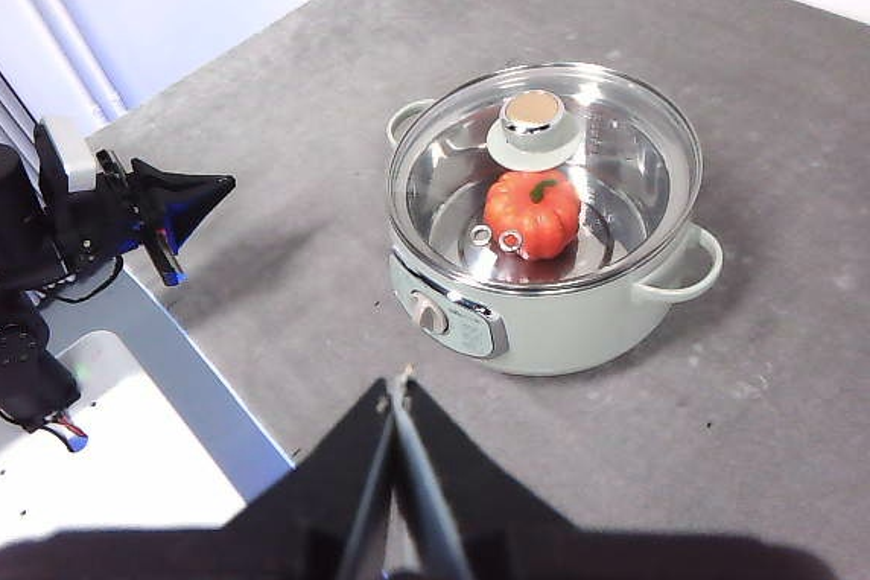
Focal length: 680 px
the pot width (real)	23.5 centimeters
distant one of the orange-red pumpkin, the pot	the orange-red pumpkin
